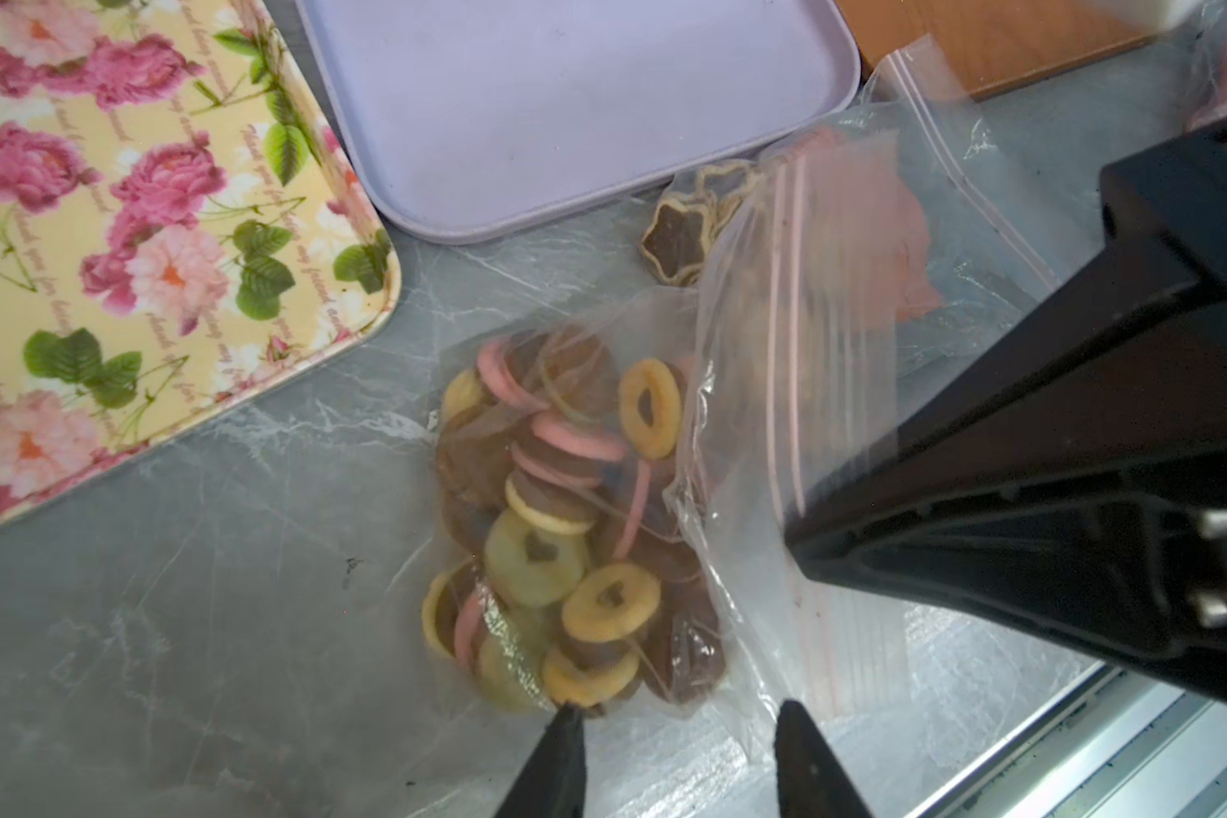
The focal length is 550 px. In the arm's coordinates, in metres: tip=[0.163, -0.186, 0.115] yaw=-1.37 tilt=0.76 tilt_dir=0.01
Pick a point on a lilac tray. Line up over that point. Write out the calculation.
Lilac tray: at (564, 69)
Where the gripper would land: (643, 673)
Gap right in the picture ~ -0.035 m
Gap up in the picture ~ 0.225 m
Picture right, in the arm's axes = (cos(yaw), sin(yaw)) = (cos(-1.37), sin(-1.37)) = (0.199, -0.980)
Picture up, in the arm's axes = (-sin(yaw), cos(yaw)) = (0.980, 0.199)
Move = gap right * picture right + gap up * picture up = -0.035 * (0.199, -0.980) + 0.225 * (0.980, 0.199) = (0.214, 0.079) m
New position = tip + move = (0.163, -0.186) + (0.214, 0.079) = (0.377, -0.107) m
Distance to move = sqrt(0.214**2 + 0.079**2) = 0.228 m
Lined up before moving (within 0.02 m)? 0.228 >= 0.02, so no
